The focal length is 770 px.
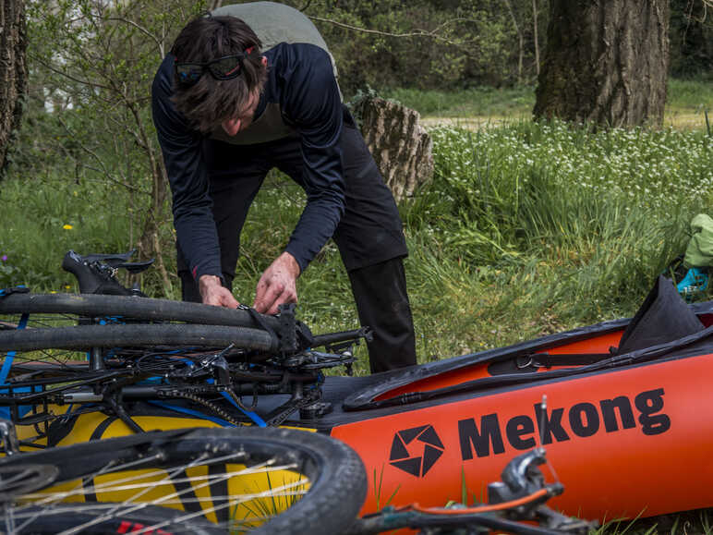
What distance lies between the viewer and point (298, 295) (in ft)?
15.6

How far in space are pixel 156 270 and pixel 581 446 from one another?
11.0 feet

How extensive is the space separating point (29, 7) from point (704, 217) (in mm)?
3882

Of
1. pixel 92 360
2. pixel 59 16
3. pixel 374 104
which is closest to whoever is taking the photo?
pixel 92 360

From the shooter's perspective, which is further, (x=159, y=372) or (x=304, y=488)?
(x=159, y=372)

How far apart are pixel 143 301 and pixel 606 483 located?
1.36 metres

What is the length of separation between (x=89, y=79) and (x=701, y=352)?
3.52 metres

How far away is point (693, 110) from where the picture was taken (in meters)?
14.4

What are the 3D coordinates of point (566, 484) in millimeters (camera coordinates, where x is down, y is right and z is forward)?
(607, 588, 2158)

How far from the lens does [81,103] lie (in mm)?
4512

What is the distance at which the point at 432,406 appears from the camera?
2.28 metres

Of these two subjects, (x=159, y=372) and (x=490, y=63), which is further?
(x=490, y=63)

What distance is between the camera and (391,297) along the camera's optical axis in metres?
3.25

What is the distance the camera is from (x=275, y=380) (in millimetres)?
2303

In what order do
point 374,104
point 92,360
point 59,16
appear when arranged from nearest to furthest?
point 92,360 → point 59,16 → point 374,104

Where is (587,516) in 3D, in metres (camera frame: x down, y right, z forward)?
(0.70, 0.65, 2.18)

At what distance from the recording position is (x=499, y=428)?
2205 mm

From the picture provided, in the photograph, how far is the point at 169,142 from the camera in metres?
2.79

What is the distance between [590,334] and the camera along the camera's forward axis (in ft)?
9.37

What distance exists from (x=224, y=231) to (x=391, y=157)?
8.73 ft

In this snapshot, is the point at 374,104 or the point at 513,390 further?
the point at 374,104

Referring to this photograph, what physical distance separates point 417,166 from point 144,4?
7.39ft

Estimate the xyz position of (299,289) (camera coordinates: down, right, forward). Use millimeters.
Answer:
(141, -360, 4891)
